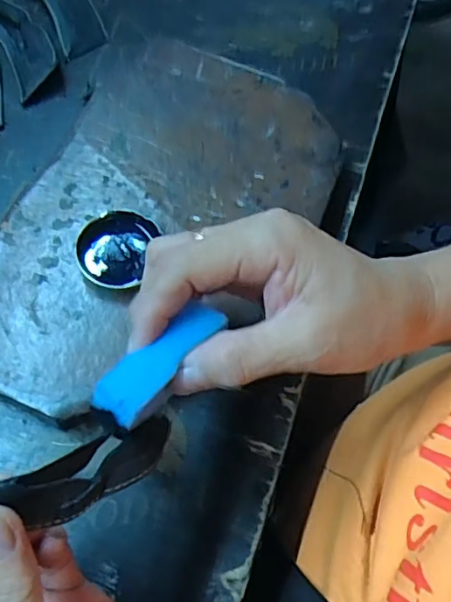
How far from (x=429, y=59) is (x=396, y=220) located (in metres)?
0.612

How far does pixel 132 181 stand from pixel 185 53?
0.118 m

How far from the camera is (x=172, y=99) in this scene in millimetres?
391

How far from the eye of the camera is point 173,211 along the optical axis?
13.77 inches

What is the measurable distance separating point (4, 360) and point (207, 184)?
161 mm

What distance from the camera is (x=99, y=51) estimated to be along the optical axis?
0.432m

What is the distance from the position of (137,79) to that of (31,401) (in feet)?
0.784

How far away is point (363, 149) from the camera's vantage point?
401mm

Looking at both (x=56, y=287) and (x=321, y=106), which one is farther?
(x=321, y=106)

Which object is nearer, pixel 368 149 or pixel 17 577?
pixel 17 577

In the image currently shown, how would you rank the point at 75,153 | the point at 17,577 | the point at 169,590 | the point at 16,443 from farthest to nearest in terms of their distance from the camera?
the point at 75,153 > the point at 16,443 > the point at 169,590 > the point at 17,577

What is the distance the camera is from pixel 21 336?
12.03 inches

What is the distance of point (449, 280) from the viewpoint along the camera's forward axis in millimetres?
263

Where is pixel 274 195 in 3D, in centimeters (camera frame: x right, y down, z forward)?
(3.0, -6.5, 36.1)

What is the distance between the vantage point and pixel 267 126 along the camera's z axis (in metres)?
0.381

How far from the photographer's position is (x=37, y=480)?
0.635 ft

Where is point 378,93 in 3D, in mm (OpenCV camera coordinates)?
(108, -147, 424)

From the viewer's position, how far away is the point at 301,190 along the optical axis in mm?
363

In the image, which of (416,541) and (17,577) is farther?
(416,541)

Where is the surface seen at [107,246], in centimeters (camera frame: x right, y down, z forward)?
(-7.0, -3.2, 33.3)

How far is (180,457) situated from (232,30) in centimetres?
32.9

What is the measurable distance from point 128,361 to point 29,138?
0.770ft

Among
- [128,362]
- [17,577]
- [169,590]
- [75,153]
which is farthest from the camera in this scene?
[75,153]
